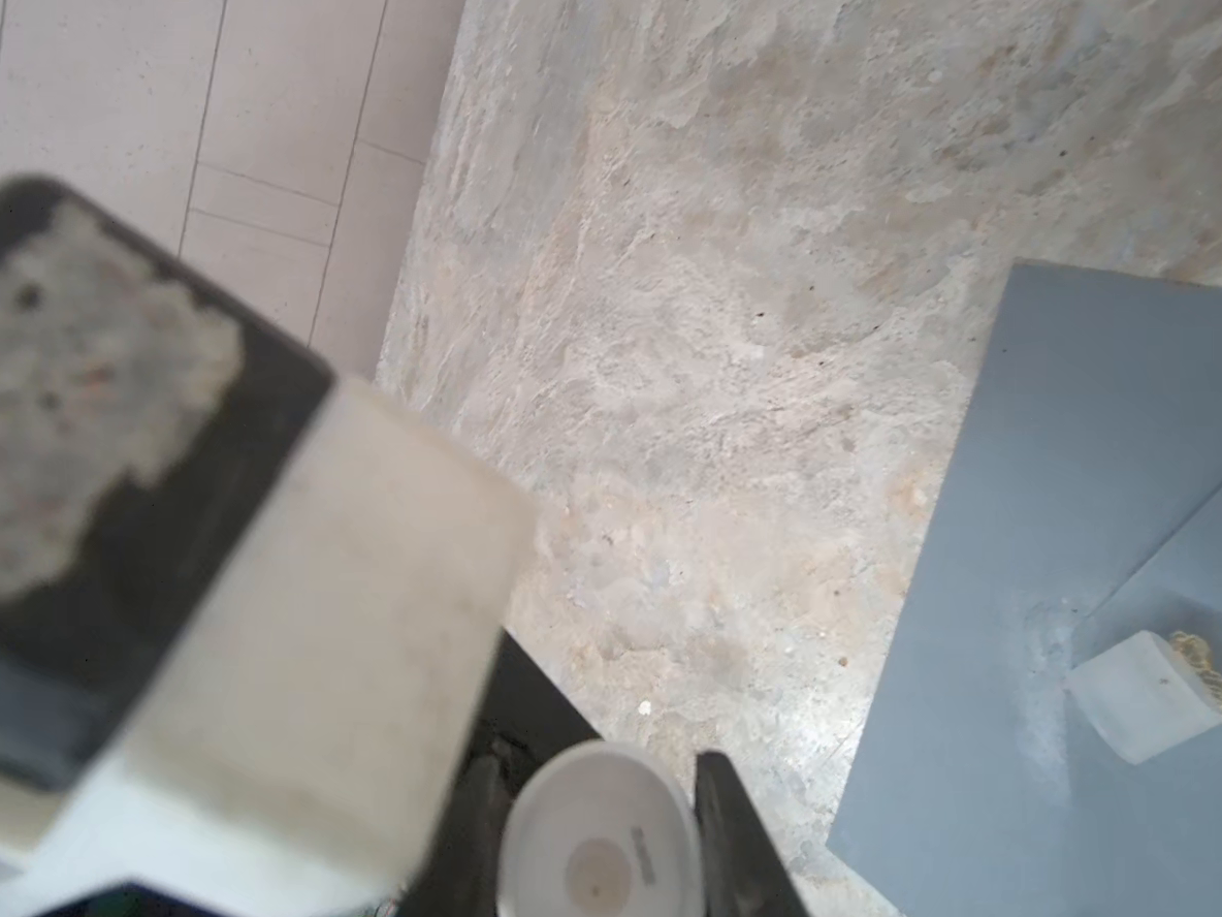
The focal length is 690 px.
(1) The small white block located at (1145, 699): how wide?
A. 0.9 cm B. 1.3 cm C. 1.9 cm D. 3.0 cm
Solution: D
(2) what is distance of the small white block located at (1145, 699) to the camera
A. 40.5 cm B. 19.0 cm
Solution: B
